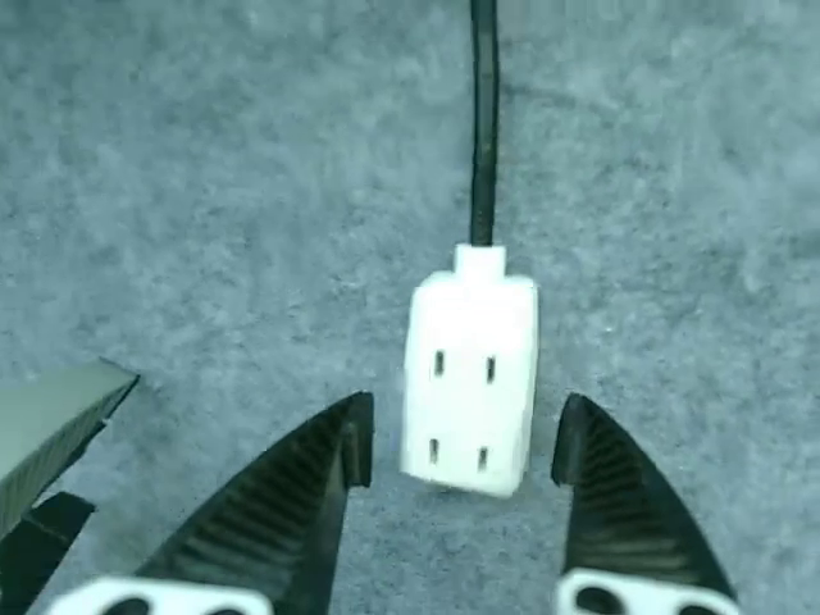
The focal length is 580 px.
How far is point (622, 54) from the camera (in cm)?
12.2
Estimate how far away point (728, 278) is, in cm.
13.1
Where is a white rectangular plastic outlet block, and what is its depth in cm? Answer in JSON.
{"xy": [472, 372], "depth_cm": 13.2}
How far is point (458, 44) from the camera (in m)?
0.127
